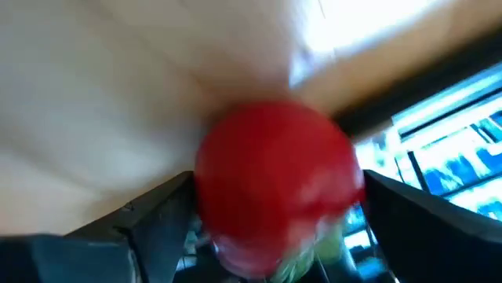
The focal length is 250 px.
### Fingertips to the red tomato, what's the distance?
0.027 metres from the fingertips.

